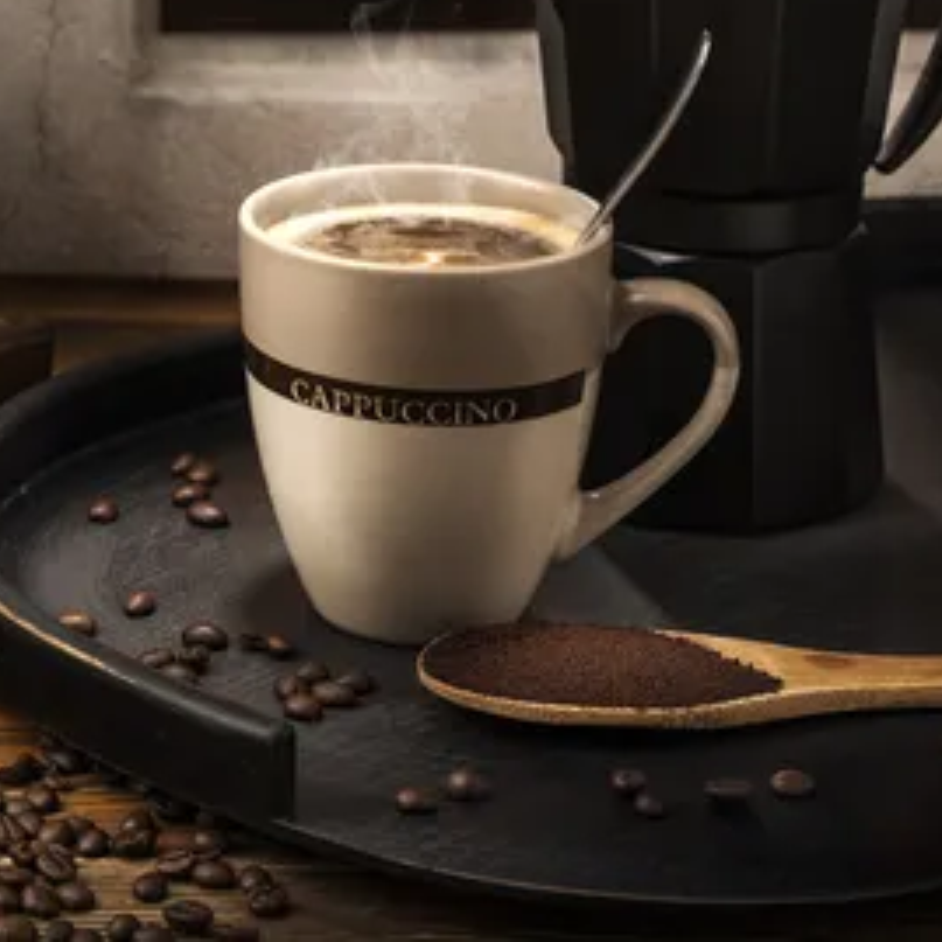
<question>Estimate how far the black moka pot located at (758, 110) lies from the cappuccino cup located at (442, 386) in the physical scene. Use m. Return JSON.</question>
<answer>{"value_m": 0.122}</answer>
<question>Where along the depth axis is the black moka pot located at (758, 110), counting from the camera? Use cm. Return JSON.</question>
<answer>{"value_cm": 129.3}</answer>
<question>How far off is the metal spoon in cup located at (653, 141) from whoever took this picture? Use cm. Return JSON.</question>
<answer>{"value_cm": 127.4}</answer>
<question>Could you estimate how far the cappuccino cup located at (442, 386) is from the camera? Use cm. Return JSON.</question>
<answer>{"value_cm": 123.3}</answer>
